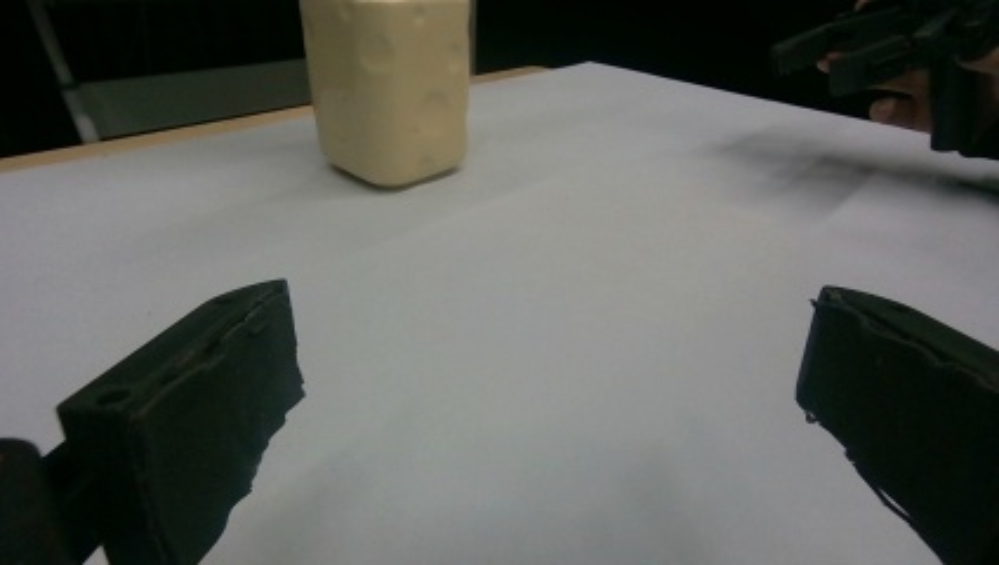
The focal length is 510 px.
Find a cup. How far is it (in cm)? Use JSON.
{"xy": [387, 90], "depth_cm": 29.8}
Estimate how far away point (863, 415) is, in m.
0.077
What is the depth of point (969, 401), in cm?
6.3
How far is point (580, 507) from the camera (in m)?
0.156
